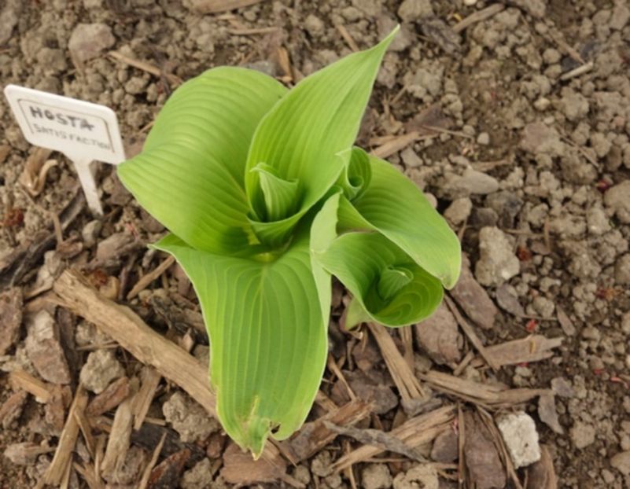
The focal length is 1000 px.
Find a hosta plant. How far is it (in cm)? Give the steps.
Location: (285, 230)
Endpoints: (259, 73), (303, 419)
Size in the image = sqrt((303 - 259)^2 + (419 - 73)^2) = 349 px
Actual size ≈ 17.5 cm
Distance from the camera = focal length * actual size / size in the image = 1000 * 17.5 / 349 = 50.1 cm
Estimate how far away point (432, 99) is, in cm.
66.2
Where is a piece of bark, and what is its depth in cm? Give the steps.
Location: (480, 391)
Endpoints: (420, 376), (547, 392)
Size in the image = sqrt((547 - 420)^2 + (392 - 376)^2) = 128 px
Actual size ≈ 7.3 cm
Distance from the camera = focal length * actual size / size in the image = 1000 * 7.3 / 128 = 57.0 cm
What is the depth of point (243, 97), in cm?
52.6
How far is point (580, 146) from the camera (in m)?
0.65
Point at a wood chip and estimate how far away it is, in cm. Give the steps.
Location: (135, 336)
Endpoints: (58, 278), (214, 396)
Size in the image = sqrt((214 - 58)^2 + (396 - 278)^2) = 196 px
Actual size ≈ 10.8 cm
Distance from the camera = focal length * actual size / size in the image = 1000 * 10.8 / 196 = 55.1 cm
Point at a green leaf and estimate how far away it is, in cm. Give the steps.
Location: (261, 336)
Endpoints: (245, 258), (278, 439)
Size in the image = sqrt((278 - 245)^2 + (439 - 258)^2) = 184 px
Actual size ≈ 8.9 cm
Distance from the camera = focal length * actual size / size in the image = 1000 * 8.9 / 184 = 48.4 cm
